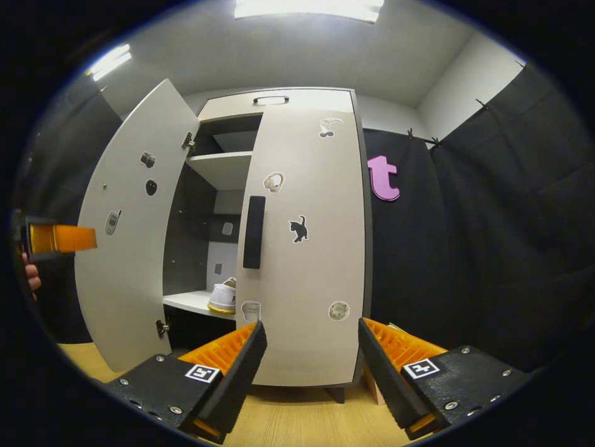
The surface at (x=430, y=97) further away than the surface at (x=274, y=292)? Answer: Yes
Tell me the distance between the surface at (x=138, y=235) and the surface at (x=175, y=155). Tell me briefly. Answer: Straight line: 26.8 centimeters.
So how far away from us is the surface at (x=202, y=311) in this picture? Answer in a sentence. Answer: I'd estimate 40.6 centimeters.
Give me the range from the camera to the surface at (x=138, y=235). Tell me briefly. Answer: 34.5 centimeters from the camera.
Which has the lower depth value, the surface at (x=237, y=372) or the surface at (x=419, y=255)? Answer in a sentence. Answer: That's the surface at (x=237, y=372).
From where this photo was taken, how far away is the surface at (x=175, y=155)? Answer in a sentence. Answer: It's roughly 45.4 centimeters from the lens.
What's the as-the-crow-flies distance from the surface at (x=430, y=97) to the surface at (x=237, y=372)? Answer in a sentence. Answer: It's about 254.5 centimeters.
